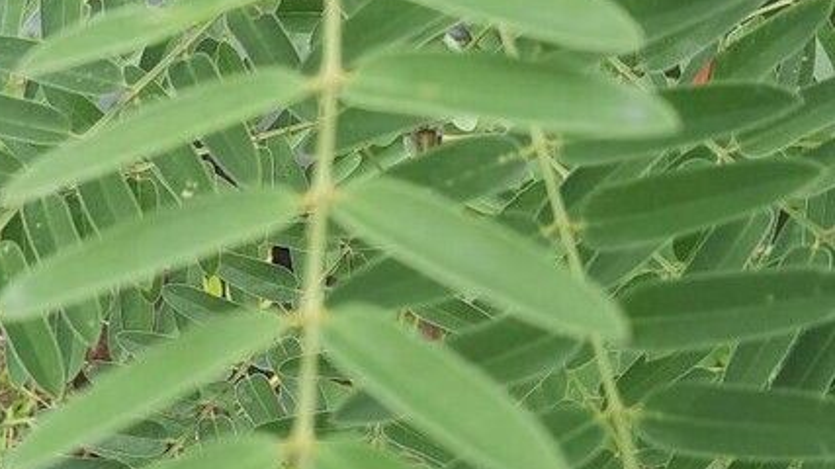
the green plant leaf at (145, 247) actual length (metres) = 0.042
the green plant leaf at (145, 247) depth value (metres) = 0.271
